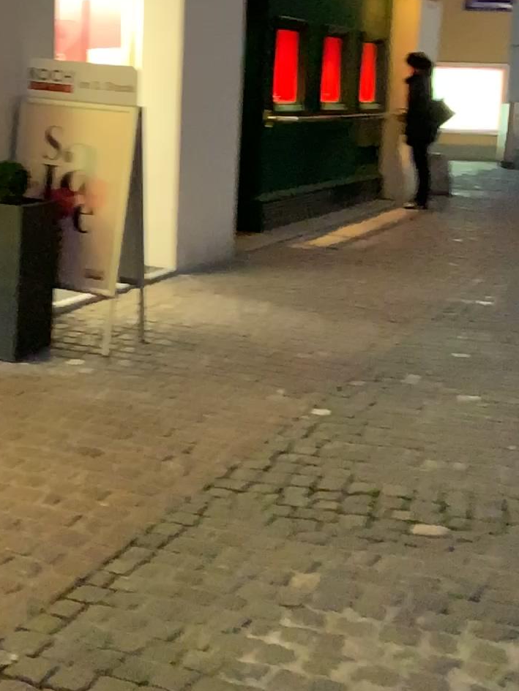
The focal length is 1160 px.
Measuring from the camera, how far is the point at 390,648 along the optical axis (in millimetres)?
2773

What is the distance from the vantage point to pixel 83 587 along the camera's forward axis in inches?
121

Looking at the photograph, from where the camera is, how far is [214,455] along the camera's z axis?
408 cm

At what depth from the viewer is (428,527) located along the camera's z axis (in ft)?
11.5

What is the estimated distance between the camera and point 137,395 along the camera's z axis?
15.4ft

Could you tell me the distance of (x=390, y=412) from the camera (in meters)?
4.63

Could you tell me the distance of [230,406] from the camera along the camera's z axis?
4.63 m

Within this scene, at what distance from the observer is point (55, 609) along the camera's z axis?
2945mm
